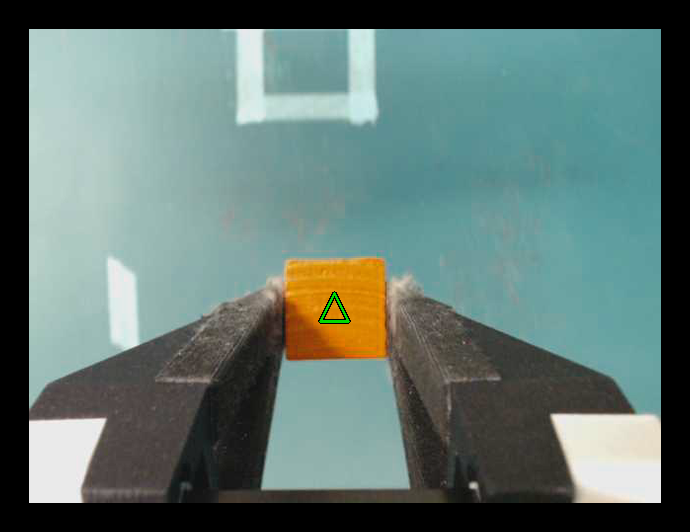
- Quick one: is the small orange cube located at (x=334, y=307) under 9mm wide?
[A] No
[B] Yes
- A
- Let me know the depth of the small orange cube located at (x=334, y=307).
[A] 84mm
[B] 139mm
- B
